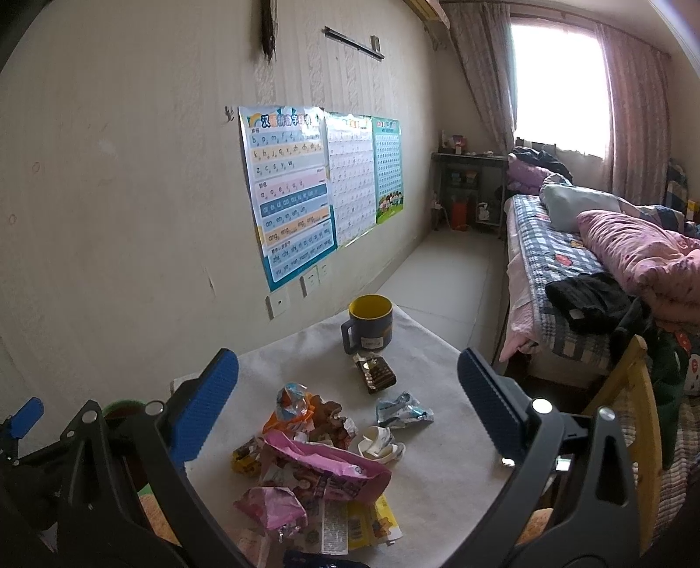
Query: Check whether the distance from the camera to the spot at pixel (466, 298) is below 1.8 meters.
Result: yes
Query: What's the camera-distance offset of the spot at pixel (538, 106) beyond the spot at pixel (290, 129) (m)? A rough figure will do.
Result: By about 0.9 meters.
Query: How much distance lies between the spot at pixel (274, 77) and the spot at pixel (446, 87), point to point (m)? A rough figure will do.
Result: Close to 2.2 meters.
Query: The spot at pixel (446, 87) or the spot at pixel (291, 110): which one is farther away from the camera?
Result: That's the spot at pixel (446, 87).
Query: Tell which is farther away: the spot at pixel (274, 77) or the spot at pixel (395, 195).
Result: The spot at pixel (395, 195) lies farther out.
